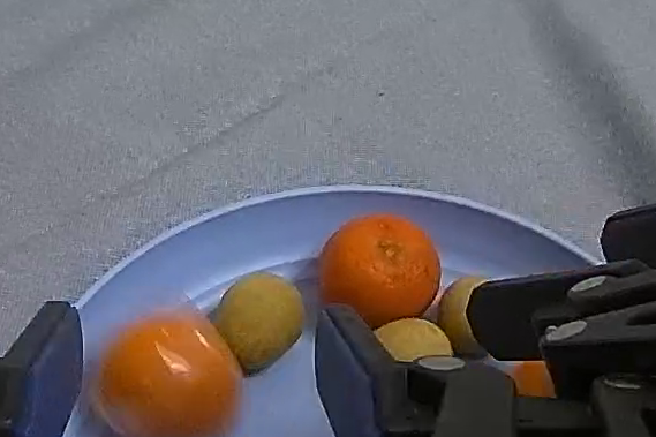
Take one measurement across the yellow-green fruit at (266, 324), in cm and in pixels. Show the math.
Actual span ≈ 2.5 cm
Endpoints: (238, 282), (285, 352)
Apparent span = √((285 − 238)² + (352 − 282)²) = 84 px
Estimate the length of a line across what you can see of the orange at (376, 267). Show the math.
Actual span ≈ 3.7 cm
Endpoints: (328, 241), (434, 298)
Apparent span = √((434 − 328)² + (298 − 241)²) = 120 px
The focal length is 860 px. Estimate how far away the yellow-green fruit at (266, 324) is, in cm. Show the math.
Distance from the camera = focal length × actual span ÷ apparent span = 860 × 2.5 ÷ 84 = 25.6 cm
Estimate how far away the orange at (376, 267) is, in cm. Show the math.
Distance from the camera = focal length × actual span ÷ apparent span = 860 × 3.7 ÷ 120 = 26.5 cm
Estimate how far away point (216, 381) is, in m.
0.217
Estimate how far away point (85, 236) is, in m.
0.297
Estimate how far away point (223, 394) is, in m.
0.218
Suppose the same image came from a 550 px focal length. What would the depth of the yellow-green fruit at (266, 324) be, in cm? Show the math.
Distance from the camera = focal length × actual span ÷ apparent span = 550 × 2.5 ÷ 84 = 16.4 cm
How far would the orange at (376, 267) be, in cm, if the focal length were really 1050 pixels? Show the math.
Distance from the camera = focal length × actual span ÷ apparent span = 1050 × 3.7 ÷ 120 = 32.4 cm
